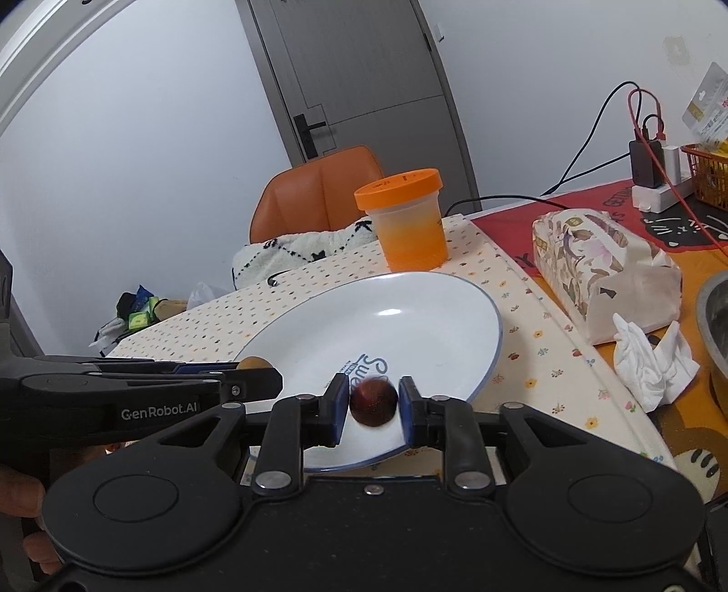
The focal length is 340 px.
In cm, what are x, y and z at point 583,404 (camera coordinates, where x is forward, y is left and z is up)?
(16.0, -11.8, -5.8)

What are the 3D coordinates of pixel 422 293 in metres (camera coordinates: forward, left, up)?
(0.282, -0.040, 0.007)

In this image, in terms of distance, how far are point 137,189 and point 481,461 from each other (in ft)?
6.844

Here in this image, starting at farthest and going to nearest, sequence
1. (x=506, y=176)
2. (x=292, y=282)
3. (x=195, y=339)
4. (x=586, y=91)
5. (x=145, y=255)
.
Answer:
(x=145, y=255)
(x=506, y=176)
(x=586, y=91)
(x=292, y=282)
(x=195, y=339)

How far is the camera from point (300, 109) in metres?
1.449

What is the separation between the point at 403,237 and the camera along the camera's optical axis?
1.231 feet

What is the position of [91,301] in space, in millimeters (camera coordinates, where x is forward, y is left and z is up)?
(1728, 1933, -5)

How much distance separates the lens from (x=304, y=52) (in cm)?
131.9

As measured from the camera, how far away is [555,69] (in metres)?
0.673

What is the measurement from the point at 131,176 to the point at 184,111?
0.483 m

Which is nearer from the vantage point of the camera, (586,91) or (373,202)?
(373,202)

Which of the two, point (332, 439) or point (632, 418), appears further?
point (632, 418)

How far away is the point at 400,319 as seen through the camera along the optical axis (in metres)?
0.286

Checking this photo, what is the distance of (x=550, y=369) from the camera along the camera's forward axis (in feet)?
0.631

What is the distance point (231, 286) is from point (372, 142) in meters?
1.083

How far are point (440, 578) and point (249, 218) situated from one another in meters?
1.824

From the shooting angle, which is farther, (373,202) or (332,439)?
(373,202)

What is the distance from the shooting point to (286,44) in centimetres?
128.6

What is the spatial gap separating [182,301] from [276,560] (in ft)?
6.468

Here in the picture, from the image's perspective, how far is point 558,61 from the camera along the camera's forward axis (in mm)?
644

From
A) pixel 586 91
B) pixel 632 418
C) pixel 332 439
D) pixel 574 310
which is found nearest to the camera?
pixel 332 439

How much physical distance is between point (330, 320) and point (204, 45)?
1.829 m

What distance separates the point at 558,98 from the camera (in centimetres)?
73.4
